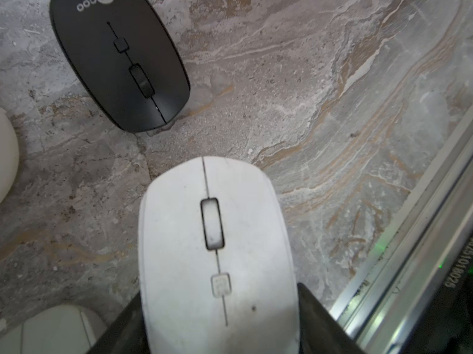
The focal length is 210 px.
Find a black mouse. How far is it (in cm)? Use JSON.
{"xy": [110, 31], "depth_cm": 10.8}
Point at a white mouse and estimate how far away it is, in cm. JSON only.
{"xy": [210, 310], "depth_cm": 6.7}
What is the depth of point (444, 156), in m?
0.169
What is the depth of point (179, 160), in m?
0.136
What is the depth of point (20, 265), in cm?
11.6
